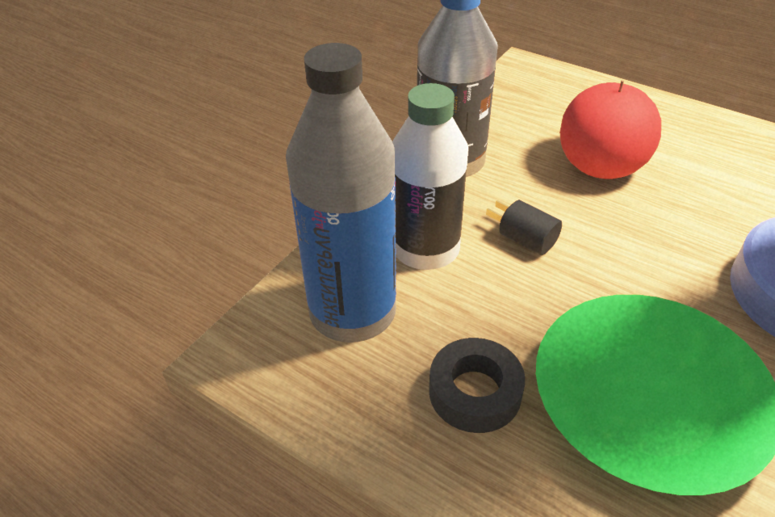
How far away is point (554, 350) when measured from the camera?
44.8cm

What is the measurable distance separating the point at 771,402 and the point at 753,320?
8.1 cm

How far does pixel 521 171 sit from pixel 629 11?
2.582 meters

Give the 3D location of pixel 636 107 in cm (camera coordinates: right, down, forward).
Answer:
(19.8, -12.1, 54.7)

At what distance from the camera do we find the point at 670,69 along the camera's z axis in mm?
2519

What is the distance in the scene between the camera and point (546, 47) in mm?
2646

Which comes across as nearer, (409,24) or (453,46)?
(453,46)

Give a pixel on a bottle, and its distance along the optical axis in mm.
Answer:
[429, 180], 463 mm

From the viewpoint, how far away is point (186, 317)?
171.9 cm

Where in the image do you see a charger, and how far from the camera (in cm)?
(527,225), 52.1 cm

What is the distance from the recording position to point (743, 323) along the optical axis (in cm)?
48.3

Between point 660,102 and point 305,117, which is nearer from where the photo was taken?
point 305,117

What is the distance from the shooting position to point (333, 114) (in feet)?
1.196

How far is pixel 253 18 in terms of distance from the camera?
2.854 metres

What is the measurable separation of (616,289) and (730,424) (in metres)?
0.125

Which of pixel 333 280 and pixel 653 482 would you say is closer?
pixel 653 482

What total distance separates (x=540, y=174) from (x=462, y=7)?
16.7cm

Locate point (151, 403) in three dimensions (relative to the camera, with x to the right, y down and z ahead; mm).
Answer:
(-530, 325, 1543)

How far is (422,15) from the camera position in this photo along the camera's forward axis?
2846 mm
